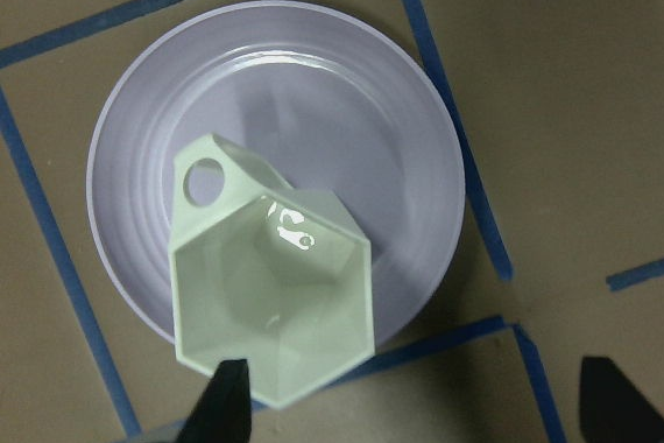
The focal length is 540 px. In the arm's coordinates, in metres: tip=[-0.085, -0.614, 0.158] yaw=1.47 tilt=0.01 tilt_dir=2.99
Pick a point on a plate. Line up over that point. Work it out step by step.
Plate: at (385, 143)
Spot straight below the gripper: (397, 247)
Offset right in the image ≈ -0.007 m
Offset up in the image ≈ 0.059 m
Image right, in the arm's axes = (cos(yaw), sin(yaw)) = (cos(1.47), sin(1.47)) = (0.101, 0.995)
Image up, in the arm's axes = (-sin(yaw), cos(yaw)) = (-0.995, 0.101)
Move = offset right · image right + offset up · image up = -0.007 · (0.101, 0.995) + 0.059 · (-0.995, 0.101) = (-0.059, -0.001) m
New position = tip + move = (-0.085, -0.614) + (-0.059, -0.001) = (-0.144, -0.615) m
Distance to move = √((-0.059)² + (-0.001)²) = 0.059 m
Already lined up (within 0.02 m)? 0.059 ≥ 0.02, so no
